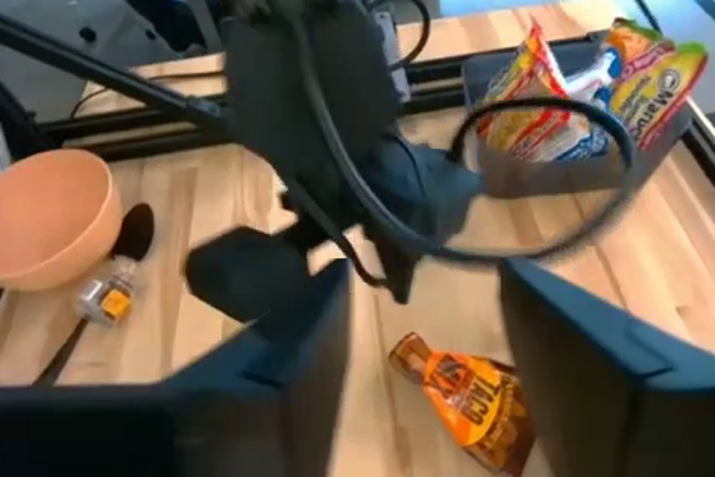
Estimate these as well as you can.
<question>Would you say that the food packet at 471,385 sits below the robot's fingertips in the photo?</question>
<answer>Yes</answer>
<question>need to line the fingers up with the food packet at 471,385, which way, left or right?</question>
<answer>Right</answer>
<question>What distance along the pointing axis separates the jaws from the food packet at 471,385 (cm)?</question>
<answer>20.1 centimetres</answer>
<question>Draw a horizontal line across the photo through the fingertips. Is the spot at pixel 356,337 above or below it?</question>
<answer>Below</answer>
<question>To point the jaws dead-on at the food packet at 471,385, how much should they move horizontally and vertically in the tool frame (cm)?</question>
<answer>Right: 5.1 centimetres / down: 20.3 centimetres</answer>
